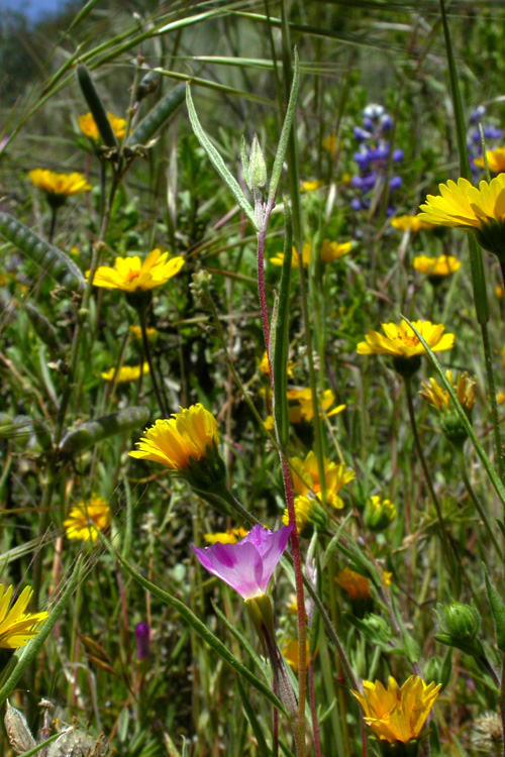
With the flower bud near (460,627) as zero, what's the depth of the green stem near (426,471)? -> 8.6 centimeters.
Who's farther from the camera here, the magenta clarkia flower near (246,559) or the seed pod near (102,429)? -> The seed pod.
How far from the camera would you say the yellow wildflower near (405,339) is? -> 43.3 centimeters.
is the camera less than 20 centimeters away from the spot at (111,423) -> Nope.
